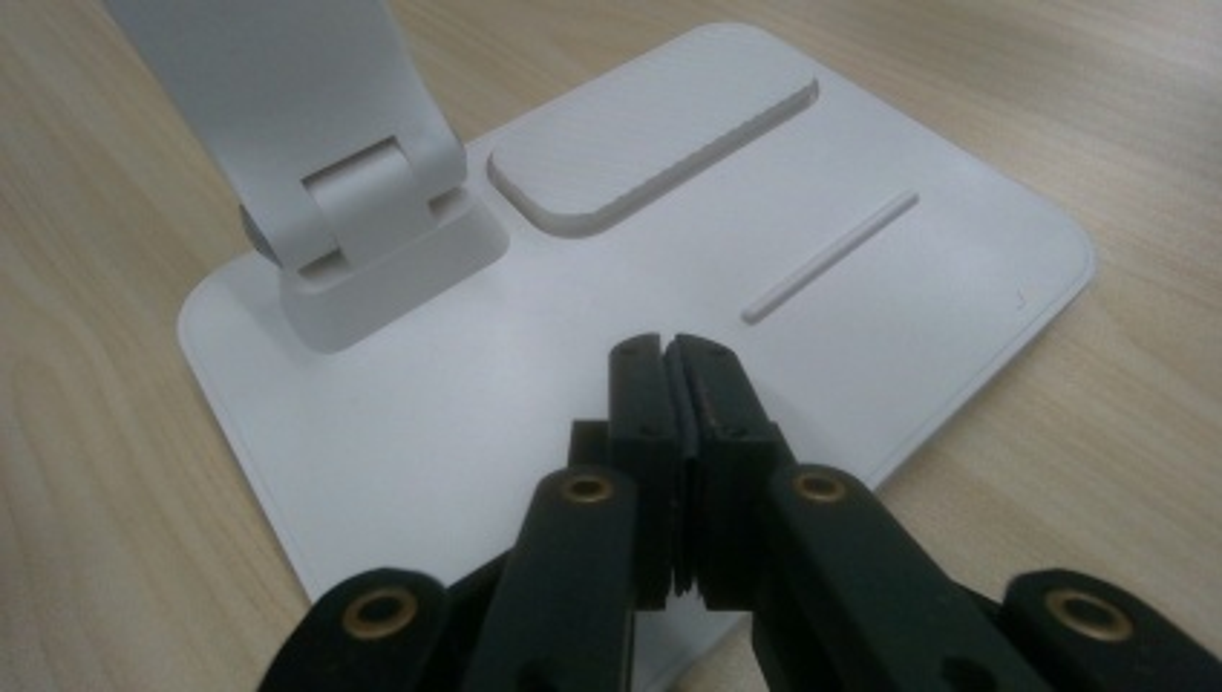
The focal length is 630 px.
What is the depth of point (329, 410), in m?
0.118
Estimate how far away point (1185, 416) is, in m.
0.127
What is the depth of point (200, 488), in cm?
12.8
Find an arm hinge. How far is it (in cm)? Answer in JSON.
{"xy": [358, 217], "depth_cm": 11.3}
